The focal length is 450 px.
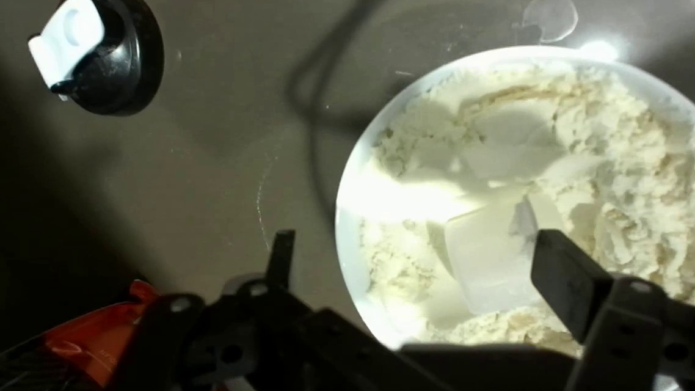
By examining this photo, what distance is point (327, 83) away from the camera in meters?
0.283

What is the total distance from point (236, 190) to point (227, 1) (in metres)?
0.128

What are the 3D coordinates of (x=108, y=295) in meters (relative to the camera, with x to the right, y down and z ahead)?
(-0.218, 0.092, 0.401)

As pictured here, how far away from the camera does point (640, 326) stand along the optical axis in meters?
0.094

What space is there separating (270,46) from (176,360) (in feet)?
0.798

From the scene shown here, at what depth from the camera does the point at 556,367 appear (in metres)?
0.091

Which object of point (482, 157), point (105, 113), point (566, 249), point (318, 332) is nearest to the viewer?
point (318, 332)

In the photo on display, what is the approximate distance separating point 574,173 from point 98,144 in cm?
35.4

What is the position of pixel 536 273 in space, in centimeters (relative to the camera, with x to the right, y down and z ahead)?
(6.7, 2.8, 16.1)

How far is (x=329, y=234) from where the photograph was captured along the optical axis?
0.304m

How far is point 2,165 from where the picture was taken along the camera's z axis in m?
0.422

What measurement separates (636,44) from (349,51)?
0.486 ft

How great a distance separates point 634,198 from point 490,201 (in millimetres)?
52

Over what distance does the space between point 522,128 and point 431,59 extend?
93mm

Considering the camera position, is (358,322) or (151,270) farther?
(151,270)

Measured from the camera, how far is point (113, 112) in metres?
0.333

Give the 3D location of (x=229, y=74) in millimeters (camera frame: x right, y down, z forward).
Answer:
(-82, -83, 309)

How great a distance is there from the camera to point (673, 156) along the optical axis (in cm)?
16.5

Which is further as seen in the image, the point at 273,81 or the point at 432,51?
the point at 273,81

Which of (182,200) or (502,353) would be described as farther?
(182,200)

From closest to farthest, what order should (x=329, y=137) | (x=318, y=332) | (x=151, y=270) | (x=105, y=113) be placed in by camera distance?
(x=318, y=332) < (x=329, y=137) < (x=105, y=113) < (x=151, y=270)

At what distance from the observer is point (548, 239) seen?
152 mm

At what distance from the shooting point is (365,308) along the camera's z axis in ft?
0.733
